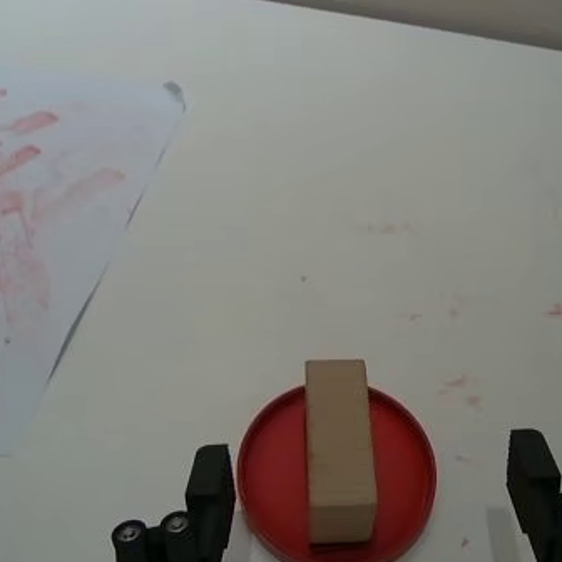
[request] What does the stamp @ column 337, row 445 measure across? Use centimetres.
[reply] Roughly 1.8 centimetres.
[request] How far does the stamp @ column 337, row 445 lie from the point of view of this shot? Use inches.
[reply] 7.3 inches from the camera.
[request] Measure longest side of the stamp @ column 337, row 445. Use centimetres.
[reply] Best guess, 5.3 centimetres.
